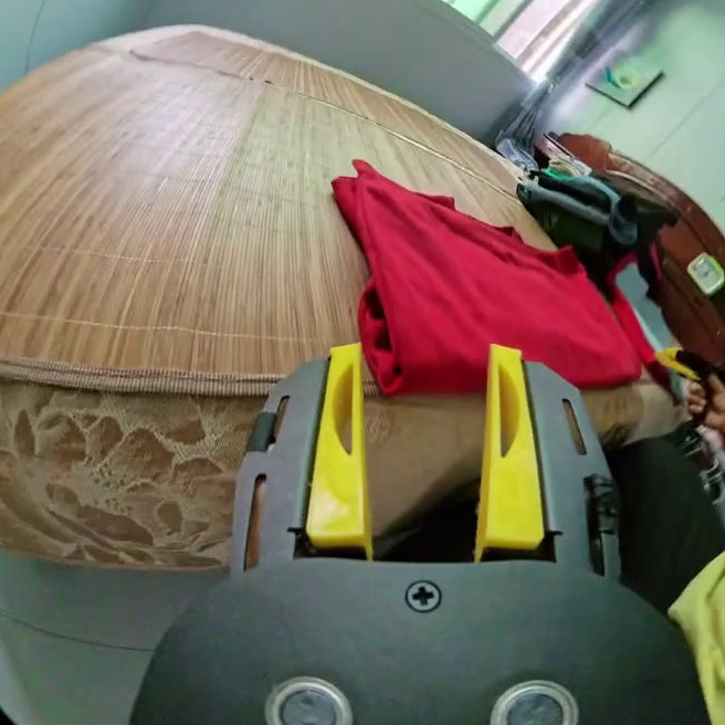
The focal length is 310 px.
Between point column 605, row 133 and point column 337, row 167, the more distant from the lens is point column 605, row 133.
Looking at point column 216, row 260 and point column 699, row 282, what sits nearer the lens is point column 216, row 260.
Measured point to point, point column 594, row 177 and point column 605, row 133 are 129 cm apart.
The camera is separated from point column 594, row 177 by 95 cm.
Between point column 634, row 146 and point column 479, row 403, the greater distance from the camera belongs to point column 634, row 146.
